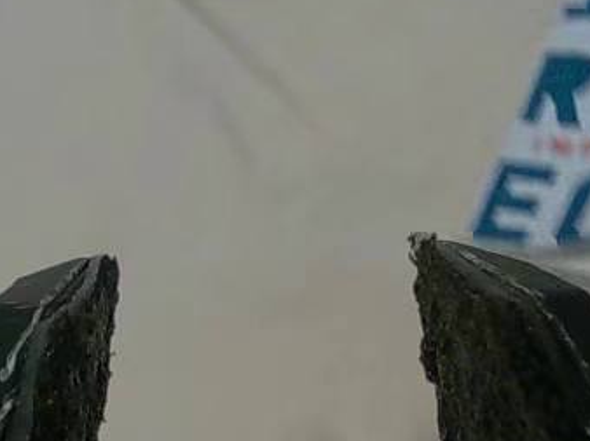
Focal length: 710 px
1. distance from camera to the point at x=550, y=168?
12.7 inches
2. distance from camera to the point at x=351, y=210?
13.9 inches
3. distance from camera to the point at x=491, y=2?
15.0 inches
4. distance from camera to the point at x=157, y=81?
17.5 inches
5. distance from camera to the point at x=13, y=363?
2.7 inches
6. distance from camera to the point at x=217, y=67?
17.0 inches
